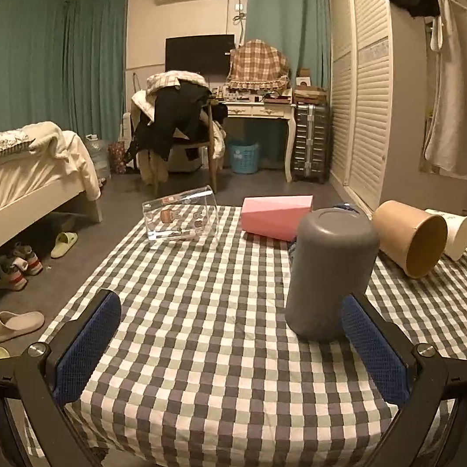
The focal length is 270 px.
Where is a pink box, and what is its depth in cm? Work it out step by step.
Location: (275, 217)
Edge pixels: (276, 196), (276, 239)
Apparent size = 239 - 196 = 43 px
True size ~ 5.9 cm
Distance from the camera = focal length * true size / apparent size = 270 * 5.9 / 43 = 37.0 cm
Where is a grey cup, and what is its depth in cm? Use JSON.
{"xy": [330, 274], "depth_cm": 18.5}
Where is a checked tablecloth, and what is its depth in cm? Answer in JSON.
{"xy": [204, 310], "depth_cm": 24.6}
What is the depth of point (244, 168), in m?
2.589
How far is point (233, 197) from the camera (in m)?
2.045
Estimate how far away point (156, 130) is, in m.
1.579
